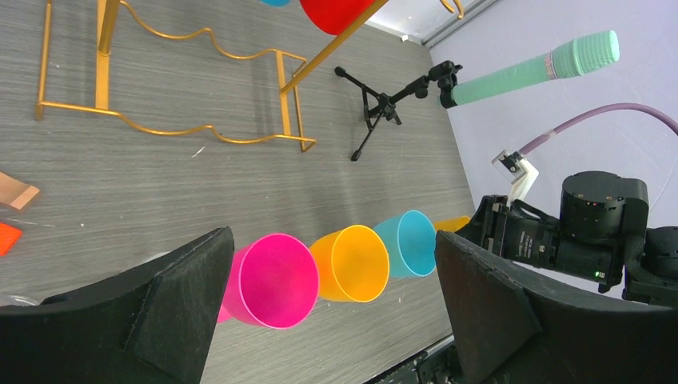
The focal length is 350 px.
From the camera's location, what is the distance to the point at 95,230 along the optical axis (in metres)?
0.37

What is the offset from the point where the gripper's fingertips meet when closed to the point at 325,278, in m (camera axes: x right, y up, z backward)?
(-0.010, -0.070, -0.210)

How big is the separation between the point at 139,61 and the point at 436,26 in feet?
2.55

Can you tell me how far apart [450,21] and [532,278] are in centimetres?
99.8

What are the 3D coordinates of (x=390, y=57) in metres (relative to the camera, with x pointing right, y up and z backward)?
(0.125, 0.328, -0.834)

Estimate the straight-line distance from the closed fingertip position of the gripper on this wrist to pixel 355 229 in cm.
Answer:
24.1

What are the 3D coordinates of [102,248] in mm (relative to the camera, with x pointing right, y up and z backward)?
(-257, -60, -372)

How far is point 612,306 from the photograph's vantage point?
0.06 meters

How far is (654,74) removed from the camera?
0.65 m

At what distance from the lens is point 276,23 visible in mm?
627

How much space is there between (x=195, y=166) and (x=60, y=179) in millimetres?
144

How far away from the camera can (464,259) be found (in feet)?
0.37

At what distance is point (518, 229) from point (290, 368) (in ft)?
1.13

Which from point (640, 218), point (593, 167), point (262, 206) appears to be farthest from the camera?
point (593, 167)

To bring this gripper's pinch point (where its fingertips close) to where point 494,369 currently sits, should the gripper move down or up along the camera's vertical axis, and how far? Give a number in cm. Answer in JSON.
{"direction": "down", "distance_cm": 3.0}

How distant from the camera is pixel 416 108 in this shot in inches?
33.14

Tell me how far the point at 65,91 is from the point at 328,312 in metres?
0.44

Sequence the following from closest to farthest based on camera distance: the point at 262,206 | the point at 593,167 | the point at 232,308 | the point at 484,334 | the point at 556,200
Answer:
the point at 484,334 → the point at 232,308 → the point at 262,206 → the point at 593,167 → the point at 556,200

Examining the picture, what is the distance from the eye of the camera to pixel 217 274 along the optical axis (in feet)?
0.43

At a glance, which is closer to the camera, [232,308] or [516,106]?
[232,308]

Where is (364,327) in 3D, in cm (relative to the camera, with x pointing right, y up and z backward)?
(4.1, -22.0, -56.1)

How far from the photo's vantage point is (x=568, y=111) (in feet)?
2.47

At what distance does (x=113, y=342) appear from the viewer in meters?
0.07

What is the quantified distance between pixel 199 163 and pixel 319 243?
20.8cm

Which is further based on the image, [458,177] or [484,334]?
[458,177]

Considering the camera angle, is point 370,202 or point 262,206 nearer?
point 262,206

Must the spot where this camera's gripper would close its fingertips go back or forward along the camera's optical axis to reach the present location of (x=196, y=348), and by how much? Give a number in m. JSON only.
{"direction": "back", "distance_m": 0.038}
